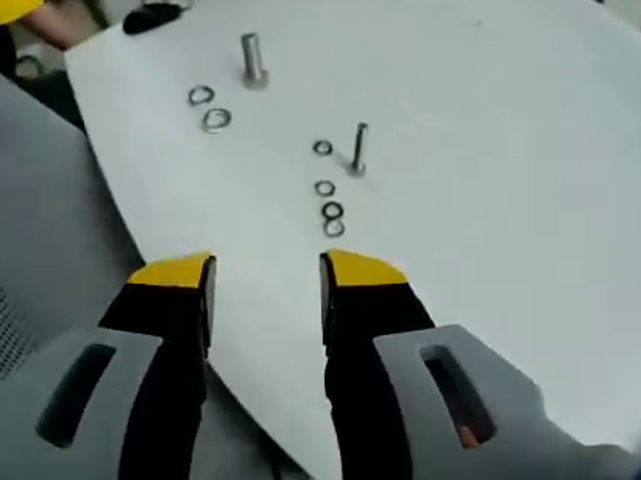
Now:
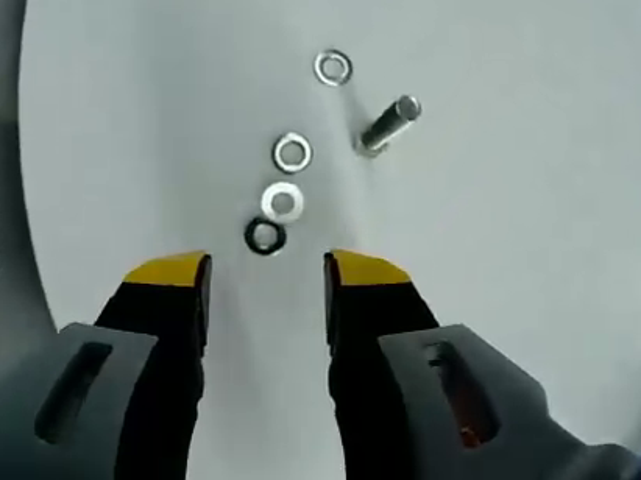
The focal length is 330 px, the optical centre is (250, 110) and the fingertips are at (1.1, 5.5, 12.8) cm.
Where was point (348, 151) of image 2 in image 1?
[349, 177]
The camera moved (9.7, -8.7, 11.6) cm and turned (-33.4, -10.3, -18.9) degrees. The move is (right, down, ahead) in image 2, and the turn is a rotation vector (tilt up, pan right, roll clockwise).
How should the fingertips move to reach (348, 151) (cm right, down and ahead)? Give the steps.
Same point in image 1: (349, 177)
Lens distortion: small
With the camera's turn undone = (349, 177) rotated by (33.4, 10.3, 18.9) degrees = (426, 22)
Disparity in y = 22 - 151 = -129 px
Pixels from centre = 22 - 110 = -88 px
Depth = (focal length · move down - pixels from centre · move ahead) / disparity = (330 · (-8.7) - (-88) · 11.6) / (-129) = (-2871 - (-1020.8)) / (-129) = -1850.2 / (-129) = 14.3 cm
Right of the camera ≈ 4.4 cm
Down from the camera ≈ 1.9 cm
Offset = (right, down, depth) - fingertips = (4.4, 1.9, 14.3) - (1.1, 5.5, 12.8) = (3.3, -3.6, 1.5) cm
Between the fingers? no
